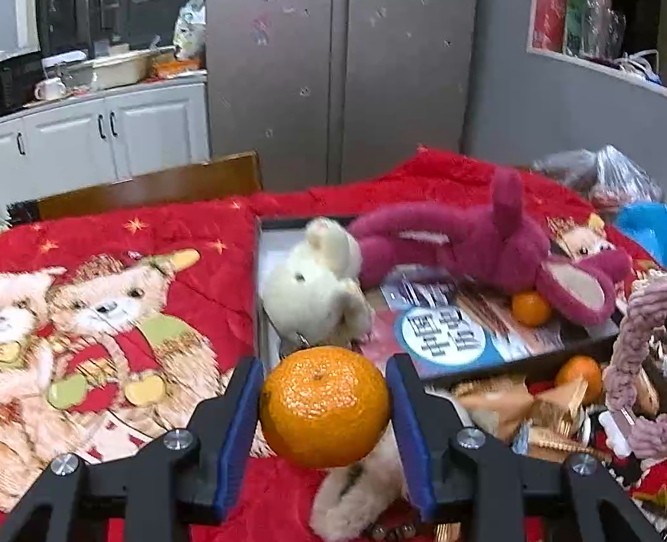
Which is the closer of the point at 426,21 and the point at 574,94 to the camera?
the point at 574,94

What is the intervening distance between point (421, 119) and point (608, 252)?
111.2cm

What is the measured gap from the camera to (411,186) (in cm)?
55.0

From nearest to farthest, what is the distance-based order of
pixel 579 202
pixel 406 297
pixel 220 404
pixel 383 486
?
pixel 220 404 → pixel 383 486 → pixel 406 297 → pixel 579 202

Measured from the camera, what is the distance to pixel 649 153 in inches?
25.55

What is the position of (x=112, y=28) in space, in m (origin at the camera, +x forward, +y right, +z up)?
(1.494, -1.144, 1.253)

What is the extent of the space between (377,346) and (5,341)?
0.34 metres

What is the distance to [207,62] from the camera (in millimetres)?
1020

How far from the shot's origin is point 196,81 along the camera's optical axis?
139.1 centimetres

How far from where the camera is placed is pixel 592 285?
0.28 m

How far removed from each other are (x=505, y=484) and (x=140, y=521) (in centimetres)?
6.8

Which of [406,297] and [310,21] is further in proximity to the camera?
[310,21]

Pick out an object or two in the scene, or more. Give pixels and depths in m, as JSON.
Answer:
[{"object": "magenta plush rabbit", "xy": [494, 239], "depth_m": 0.298}, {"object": "dark shallow box tray", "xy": [558, 353], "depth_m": 0.246}, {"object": "round mandarin", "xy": [326, 405], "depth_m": 0.098}, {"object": "red plush bear-print blanket", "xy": [82, 347], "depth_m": 0.276}]

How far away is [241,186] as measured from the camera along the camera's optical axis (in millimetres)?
606

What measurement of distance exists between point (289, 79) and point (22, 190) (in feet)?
4.53

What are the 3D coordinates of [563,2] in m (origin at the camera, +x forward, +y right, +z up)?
(0.787, 0.676, 0.774)

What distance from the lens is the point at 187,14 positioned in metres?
1.32

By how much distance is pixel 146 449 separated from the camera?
7.2cm
